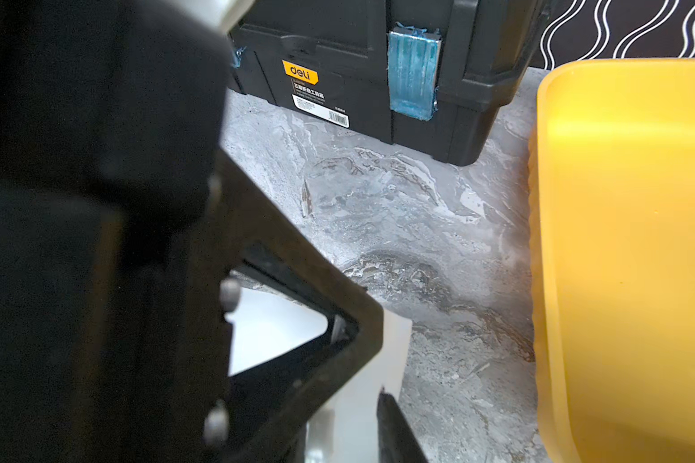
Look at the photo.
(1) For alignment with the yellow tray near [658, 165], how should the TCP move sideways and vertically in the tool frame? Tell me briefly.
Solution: You'd go 12.9 inches to the right and 0.5 inches up.
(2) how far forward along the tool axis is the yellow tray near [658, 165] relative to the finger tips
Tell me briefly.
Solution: The yellow tray near [658, 165] is 10.0 inches ahead.
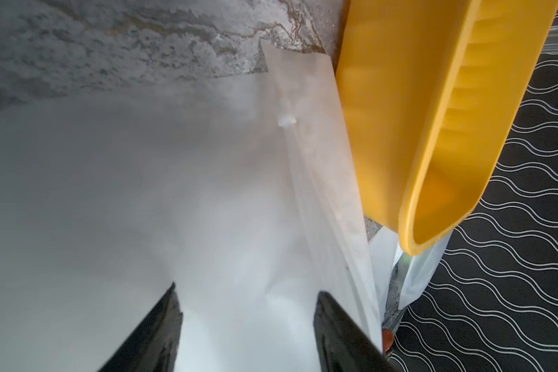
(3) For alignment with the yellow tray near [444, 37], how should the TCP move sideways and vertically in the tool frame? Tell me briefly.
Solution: You'd go 3.2 inches to the right and 3.6 inches up.
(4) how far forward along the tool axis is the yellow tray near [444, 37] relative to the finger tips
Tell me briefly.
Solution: The yellow tray near [444, 37] is 1.9 inches ahead.
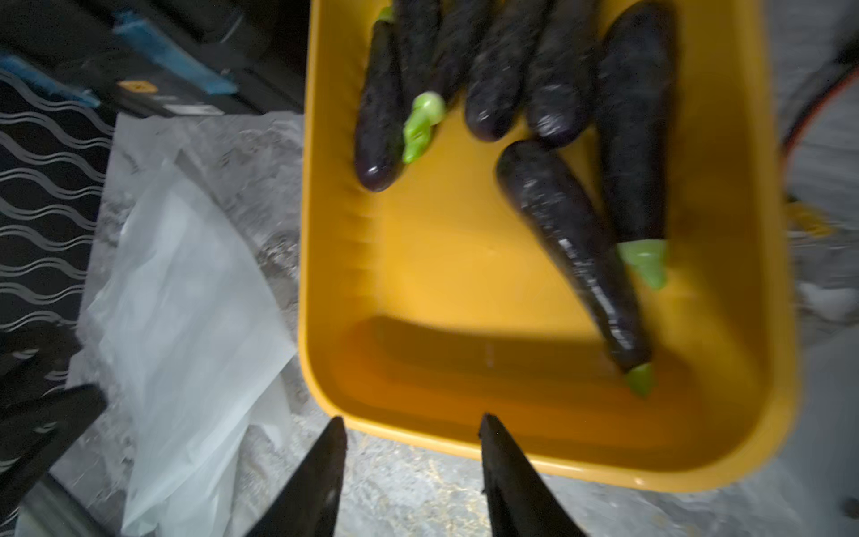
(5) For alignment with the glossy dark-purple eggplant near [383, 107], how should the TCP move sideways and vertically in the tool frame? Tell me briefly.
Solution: You'd go 1.1 inches to the left and 3.3 inches up.
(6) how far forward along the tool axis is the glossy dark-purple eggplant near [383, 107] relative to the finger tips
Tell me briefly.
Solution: The glossy dark-purple eggplant near [383, 107] is 7.8 inches ahead.
